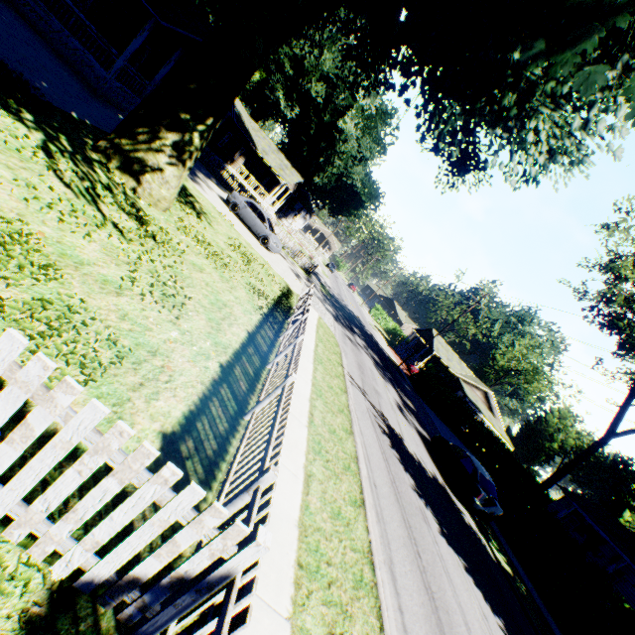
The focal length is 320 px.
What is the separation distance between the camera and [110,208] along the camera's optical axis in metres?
7.85

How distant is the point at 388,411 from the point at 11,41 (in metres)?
20.8

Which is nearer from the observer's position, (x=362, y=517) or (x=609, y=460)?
(x=362, y=517)

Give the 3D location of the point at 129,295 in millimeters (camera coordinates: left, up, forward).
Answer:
(3530, 419, 5961)

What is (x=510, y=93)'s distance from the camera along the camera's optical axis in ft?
27.8

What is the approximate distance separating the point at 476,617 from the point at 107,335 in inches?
413

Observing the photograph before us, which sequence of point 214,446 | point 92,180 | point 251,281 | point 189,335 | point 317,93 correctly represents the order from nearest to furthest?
point 214,446 < point 189,335 < point 92,180 < point 251,281 < point 317,93

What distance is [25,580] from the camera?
7.87 feet

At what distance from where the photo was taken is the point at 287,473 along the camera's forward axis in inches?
226

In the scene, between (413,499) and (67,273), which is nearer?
(67,273)

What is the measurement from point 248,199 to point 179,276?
14.8 metres

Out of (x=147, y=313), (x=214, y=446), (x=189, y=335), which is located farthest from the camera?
(x=189, y=335)

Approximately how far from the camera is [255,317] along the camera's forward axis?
1051cm

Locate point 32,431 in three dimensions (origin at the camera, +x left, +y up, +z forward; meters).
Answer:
(1.98, -0.79, 2.21)

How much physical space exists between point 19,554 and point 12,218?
4.74 metres

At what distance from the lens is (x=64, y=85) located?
39.5ft

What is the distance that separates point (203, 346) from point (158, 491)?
4.65 m

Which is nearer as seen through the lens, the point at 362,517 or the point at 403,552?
the point at 362,517

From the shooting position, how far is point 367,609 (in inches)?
193

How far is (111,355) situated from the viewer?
4.60 metres

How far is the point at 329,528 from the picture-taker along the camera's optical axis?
5.58m

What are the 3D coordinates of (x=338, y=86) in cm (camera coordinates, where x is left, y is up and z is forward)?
(-260, 2809, 3866)

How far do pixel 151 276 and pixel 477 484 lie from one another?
627 inches
